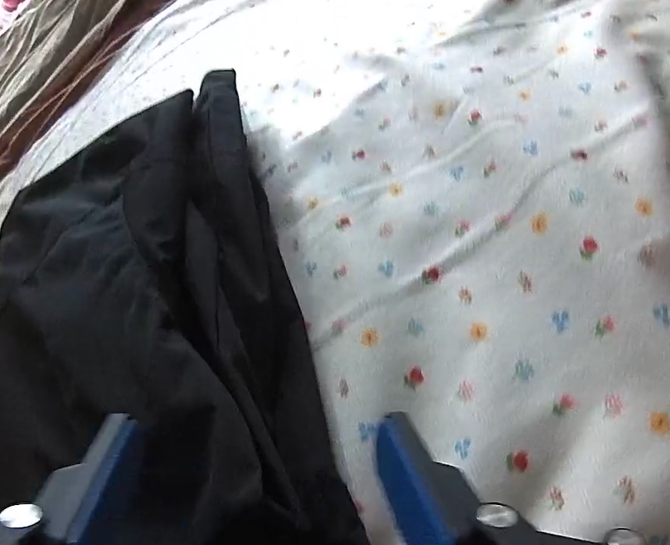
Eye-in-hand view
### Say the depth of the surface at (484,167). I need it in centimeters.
21.0

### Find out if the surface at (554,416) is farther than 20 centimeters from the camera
nope

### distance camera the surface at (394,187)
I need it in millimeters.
238

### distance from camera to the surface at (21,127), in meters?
0.751

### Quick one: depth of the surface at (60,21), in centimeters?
100.2

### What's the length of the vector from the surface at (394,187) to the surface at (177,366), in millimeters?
136

